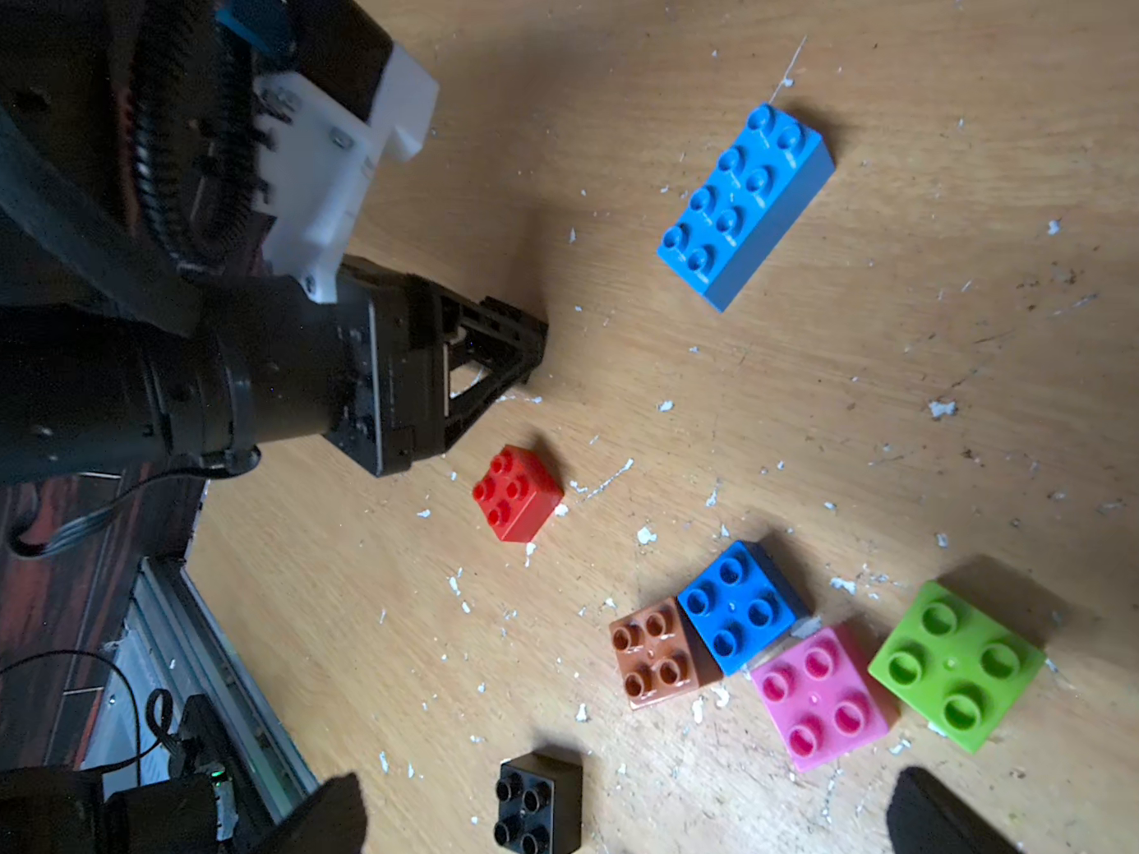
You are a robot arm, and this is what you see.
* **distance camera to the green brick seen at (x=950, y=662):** 15.2 centimetres
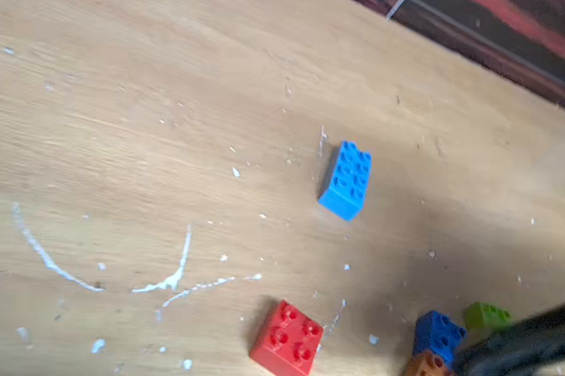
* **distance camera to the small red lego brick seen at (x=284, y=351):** 24.8 centimetres
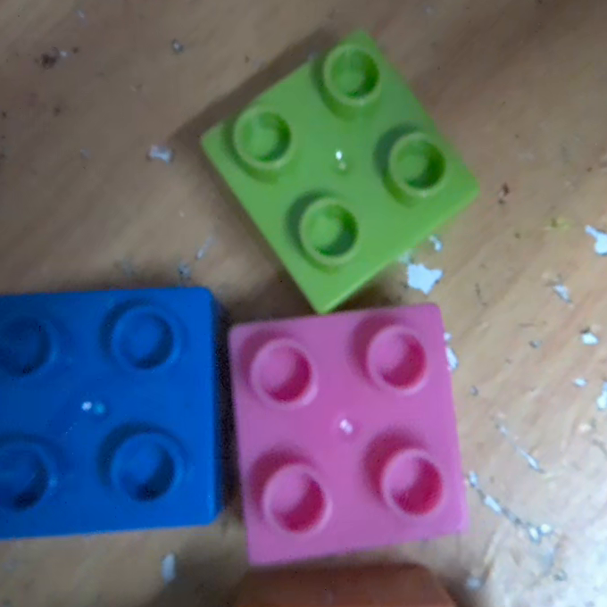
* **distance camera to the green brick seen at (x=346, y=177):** 8.7 centimetres
